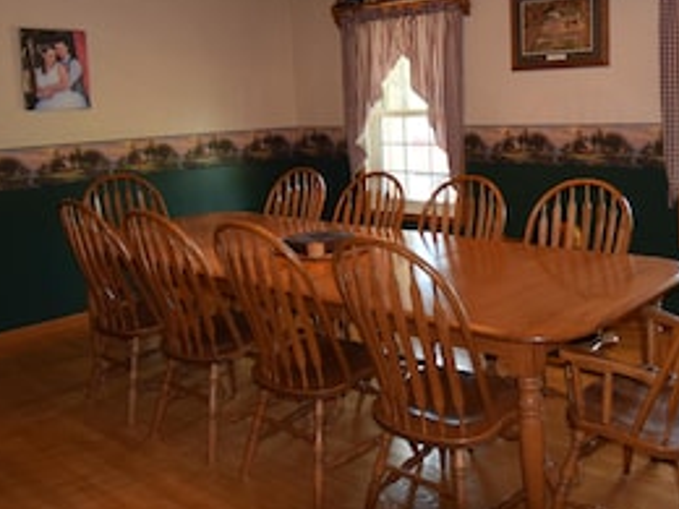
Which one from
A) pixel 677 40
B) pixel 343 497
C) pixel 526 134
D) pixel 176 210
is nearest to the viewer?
pixel 343 497

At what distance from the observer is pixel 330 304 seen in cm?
223

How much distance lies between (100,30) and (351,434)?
3082mm

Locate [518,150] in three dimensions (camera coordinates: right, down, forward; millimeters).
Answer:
(1129, -661, 4210)

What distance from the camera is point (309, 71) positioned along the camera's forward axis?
5.40 metres

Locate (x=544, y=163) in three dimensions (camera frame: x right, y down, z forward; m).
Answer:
(1.26, -0.56, 4.09)

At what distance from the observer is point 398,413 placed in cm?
203

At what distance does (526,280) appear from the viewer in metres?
2.22

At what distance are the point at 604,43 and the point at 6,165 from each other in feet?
11.5

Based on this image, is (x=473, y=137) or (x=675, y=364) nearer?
(x=675, y=364)

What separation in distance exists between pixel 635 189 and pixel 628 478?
1.87 m

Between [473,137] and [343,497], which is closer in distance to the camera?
[343,497]

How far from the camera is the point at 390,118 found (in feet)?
16.3

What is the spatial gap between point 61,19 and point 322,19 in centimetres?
180

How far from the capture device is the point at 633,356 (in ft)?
11.0

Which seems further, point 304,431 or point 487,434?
point 304,431

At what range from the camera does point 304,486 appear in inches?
101

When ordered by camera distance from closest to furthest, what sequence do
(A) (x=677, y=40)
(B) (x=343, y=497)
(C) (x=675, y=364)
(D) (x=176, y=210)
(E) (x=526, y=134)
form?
(C) (x=675, y=364)
(B) (x=343, y=497)
(A) (x=677, y=40)
(E) (x=526, y=134)
(D) (x=176, y=210)

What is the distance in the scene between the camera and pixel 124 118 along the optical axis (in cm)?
467

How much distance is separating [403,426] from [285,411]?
4.01 feet

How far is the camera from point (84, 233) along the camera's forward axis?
3.02 metres

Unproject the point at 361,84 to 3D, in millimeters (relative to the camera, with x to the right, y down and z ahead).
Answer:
(179, -1225, 4881)

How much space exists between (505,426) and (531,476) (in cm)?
14
